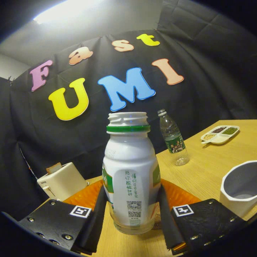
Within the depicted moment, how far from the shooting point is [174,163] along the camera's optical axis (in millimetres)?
374

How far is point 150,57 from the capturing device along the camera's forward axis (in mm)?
712

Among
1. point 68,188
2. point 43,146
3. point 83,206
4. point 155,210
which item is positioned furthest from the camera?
point 43,146

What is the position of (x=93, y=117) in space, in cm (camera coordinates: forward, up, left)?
(68.4, 7.4, 21.2)

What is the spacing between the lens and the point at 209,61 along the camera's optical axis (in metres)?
0.59

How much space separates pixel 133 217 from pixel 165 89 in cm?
77.4

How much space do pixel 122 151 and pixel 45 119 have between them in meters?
0.80

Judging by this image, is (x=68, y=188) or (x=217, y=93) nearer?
(x=68, y=188)

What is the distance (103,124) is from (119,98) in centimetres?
20.8

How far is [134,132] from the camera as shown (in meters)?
0.09

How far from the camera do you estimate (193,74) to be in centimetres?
68.0

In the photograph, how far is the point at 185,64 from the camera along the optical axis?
26.94 inches

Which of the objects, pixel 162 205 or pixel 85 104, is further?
pixel 85 104

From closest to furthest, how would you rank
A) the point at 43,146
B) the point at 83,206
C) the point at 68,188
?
1. the point at 83,206
2. the point at 68,188
3. the point at 43,146

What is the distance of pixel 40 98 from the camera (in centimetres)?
66.0

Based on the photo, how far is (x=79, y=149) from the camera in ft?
2.18

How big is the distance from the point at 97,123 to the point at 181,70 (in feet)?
2.44

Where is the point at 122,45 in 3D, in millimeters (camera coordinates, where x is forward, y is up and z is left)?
(712, 764, 63)

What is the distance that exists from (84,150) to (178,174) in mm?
554

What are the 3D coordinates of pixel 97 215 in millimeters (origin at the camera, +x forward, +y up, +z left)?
(62, -74, 25)

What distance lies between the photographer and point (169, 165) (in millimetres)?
394
